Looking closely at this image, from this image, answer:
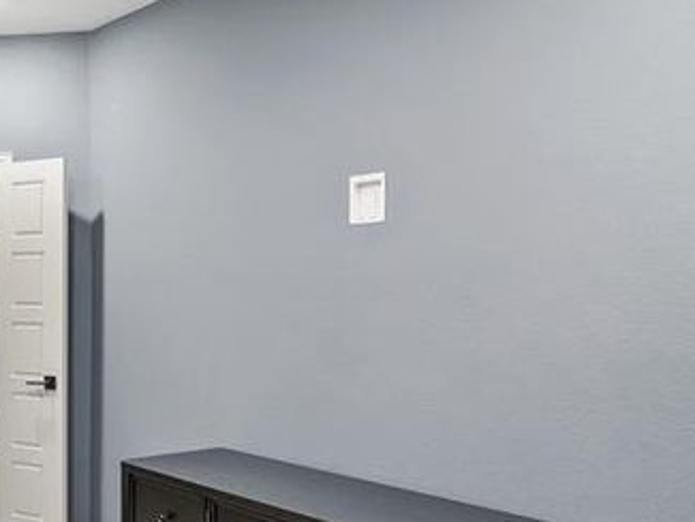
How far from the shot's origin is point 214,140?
3865 millimetres

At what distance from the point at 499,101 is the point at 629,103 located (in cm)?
40

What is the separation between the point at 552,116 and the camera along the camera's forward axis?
2.79 meters

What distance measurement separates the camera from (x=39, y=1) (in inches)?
159

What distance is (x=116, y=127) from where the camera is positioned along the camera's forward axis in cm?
440

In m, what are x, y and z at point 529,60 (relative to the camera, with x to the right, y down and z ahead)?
(0.50, -0.58, 2.85)

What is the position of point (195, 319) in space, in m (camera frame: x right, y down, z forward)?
(-0.69, 0.27, 3.92)

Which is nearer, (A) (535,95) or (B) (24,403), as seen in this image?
(A) (535,95)

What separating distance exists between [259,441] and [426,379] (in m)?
0.89

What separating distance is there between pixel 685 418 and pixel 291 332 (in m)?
1.46

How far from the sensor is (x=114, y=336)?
436 centimetres

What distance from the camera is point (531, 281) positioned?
2808 millimetres

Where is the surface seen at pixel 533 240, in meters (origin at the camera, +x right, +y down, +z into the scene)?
(0.52, -0.05, 2.81)

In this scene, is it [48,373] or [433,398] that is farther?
[48,373]

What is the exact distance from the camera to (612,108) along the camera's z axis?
2.68 m

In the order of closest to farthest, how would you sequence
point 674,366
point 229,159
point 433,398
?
point 674,366, point 433,398, point 229,159

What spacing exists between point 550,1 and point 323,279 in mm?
1200

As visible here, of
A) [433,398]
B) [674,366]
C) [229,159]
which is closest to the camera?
[674,366]

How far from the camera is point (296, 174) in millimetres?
3514

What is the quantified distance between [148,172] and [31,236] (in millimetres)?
719

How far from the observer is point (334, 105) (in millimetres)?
3393

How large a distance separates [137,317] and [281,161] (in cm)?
120

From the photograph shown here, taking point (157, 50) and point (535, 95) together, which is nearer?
point (535, 95)
